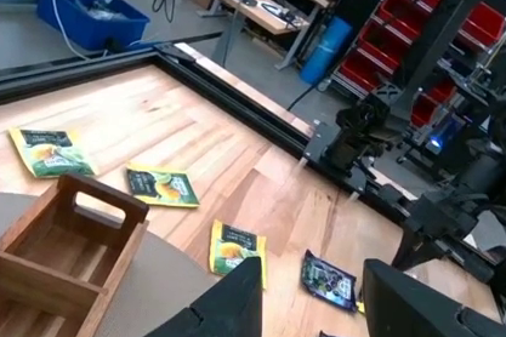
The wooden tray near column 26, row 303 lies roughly 9.6 in from the fingertips.
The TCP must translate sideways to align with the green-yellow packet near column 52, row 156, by 9.2 in left.
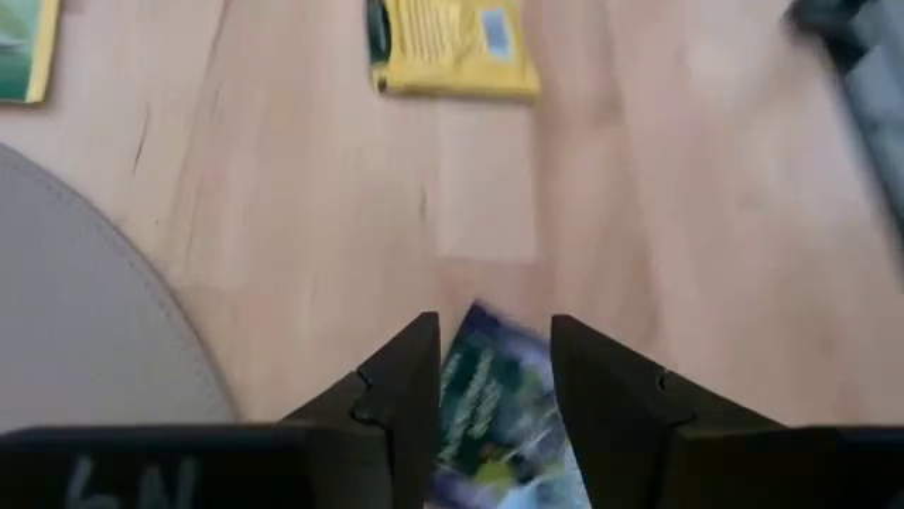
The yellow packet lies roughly 6.1 in from the fingertips.
